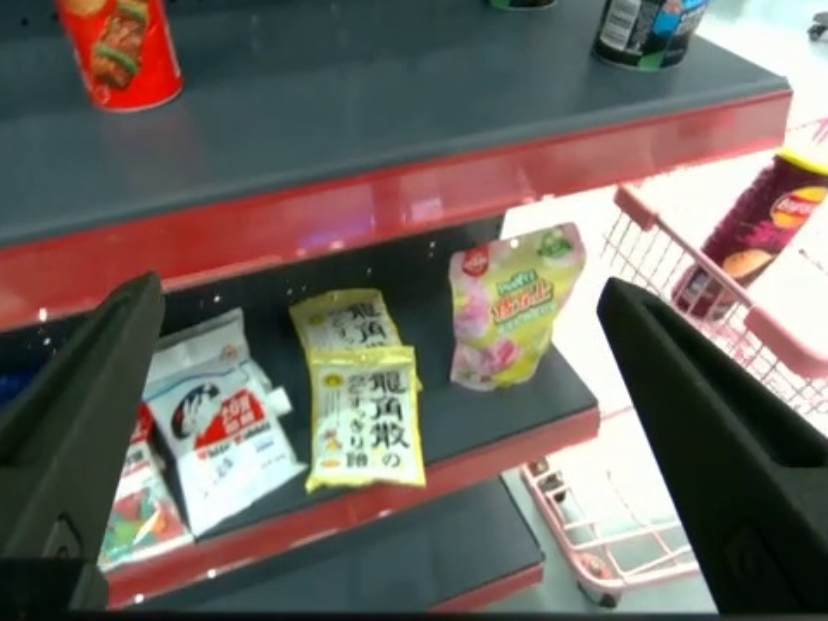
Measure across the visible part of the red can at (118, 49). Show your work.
Physical size ~ 6.1 cm
Edge pixels: (78, 60), (170, 36)
Size in the image = sqrt((170 - 78)**2 + (60 - 36)**2) = 95 px
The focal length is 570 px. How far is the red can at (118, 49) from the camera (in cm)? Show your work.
Depth = focal length * physical size / size in the image = 570 * 6.1 / 95 = 36.6 cm
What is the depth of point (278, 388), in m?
0.693
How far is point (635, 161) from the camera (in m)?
0.376
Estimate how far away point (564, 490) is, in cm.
107.9
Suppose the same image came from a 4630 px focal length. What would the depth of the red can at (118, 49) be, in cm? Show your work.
Depth = focal length * physical size / size in the image = 4630 * 6.1 / 95 = 297.3 cm
